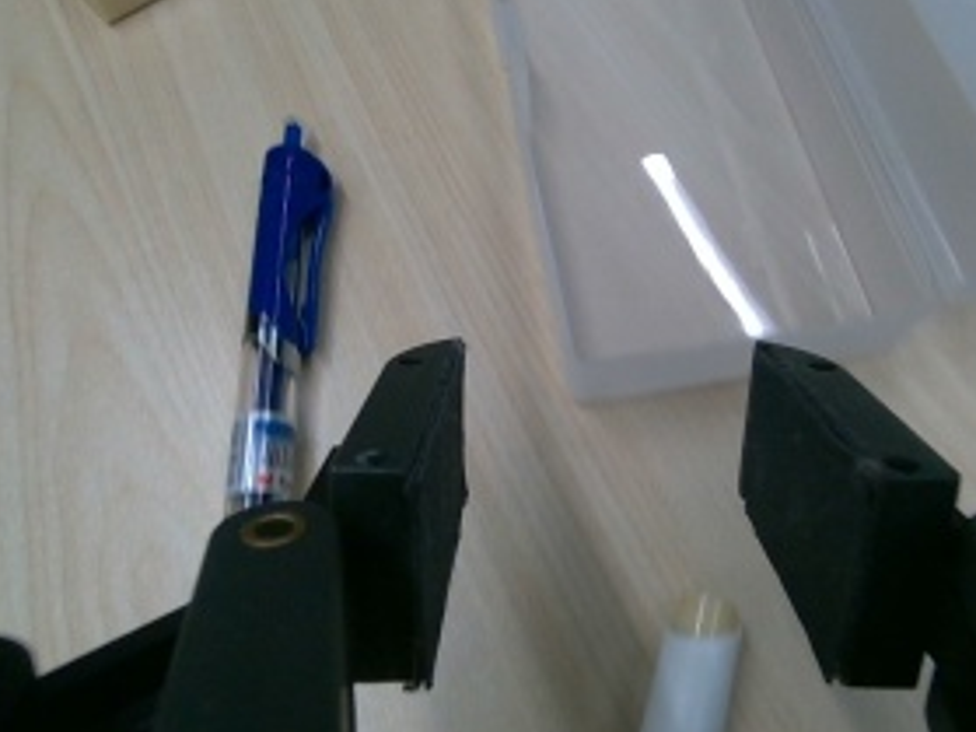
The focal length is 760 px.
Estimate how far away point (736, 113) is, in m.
0.19
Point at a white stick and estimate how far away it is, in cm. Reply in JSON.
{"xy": [690, 698], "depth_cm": 12.1}
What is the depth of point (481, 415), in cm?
15.5
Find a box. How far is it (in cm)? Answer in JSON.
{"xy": [701, 187], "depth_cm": 17.9}
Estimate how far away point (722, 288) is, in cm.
16.7
